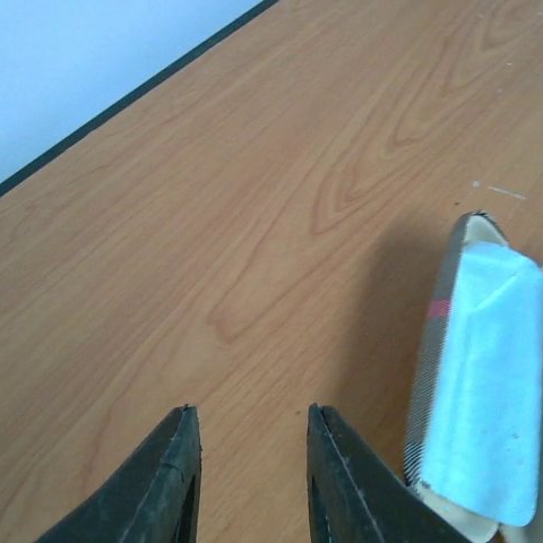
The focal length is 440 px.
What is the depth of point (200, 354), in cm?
25.2
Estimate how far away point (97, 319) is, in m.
0.268
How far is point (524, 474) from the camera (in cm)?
19.5
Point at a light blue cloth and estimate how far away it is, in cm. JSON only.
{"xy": [480, 463], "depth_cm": 19.9}
